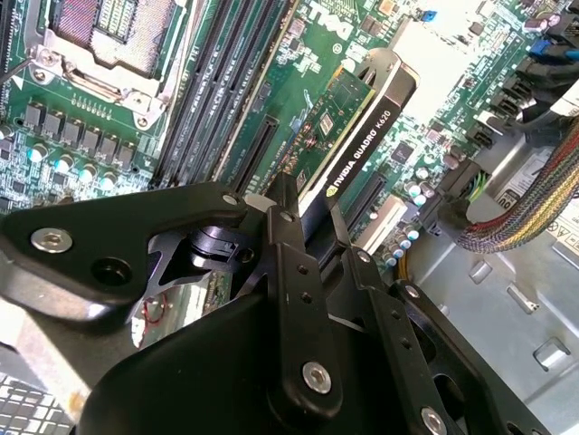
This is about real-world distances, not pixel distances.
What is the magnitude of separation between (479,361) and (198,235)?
0.283 feet

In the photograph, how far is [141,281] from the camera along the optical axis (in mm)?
68

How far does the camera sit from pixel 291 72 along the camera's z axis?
8.04 inches

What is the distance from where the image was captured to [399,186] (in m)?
0.246

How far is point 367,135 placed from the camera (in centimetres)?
14.3

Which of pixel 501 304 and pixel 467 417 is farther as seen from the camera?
pixel 501 304

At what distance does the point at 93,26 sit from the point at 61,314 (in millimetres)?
177

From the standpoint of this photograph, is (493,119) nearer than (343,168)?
No

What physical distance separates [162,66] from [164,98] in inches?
0.68

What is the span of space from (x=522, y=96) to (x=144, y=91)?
0.221m

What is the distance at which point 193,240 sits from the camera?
0.105 meters

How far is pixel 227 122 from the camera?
0.704 ft

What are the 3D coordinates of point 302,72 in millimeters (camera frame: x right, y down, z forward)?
(8, -83, 204)

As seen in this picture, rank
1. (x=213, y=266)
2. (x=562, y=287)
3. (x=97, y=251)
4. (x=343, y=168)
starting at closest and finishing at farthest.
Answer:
(x=97, y=251)
(x=213, y=266)
(x=343, y=168)
(x=562, y=287)

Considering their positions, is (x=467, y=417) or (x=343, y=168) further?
(x=343, y=168)

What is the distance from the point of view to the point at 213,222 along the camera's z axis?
103mm

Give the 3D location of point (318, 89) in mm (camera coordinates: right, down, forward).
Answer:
(18, -75, 210)

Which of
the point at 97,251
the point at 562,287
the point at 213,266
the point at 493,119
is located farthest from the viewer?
the point at 493,119

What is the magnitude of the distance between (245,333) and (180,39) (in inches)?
6.76

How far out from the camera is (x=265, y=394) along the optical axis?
2.50 inches

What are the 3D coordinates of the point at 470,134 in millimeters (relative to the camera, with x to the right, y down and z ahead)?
(117, -53, 228)

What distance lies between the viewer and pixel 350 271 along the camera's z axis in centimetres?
11.6

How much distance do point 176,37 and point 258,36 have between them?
4.3cm
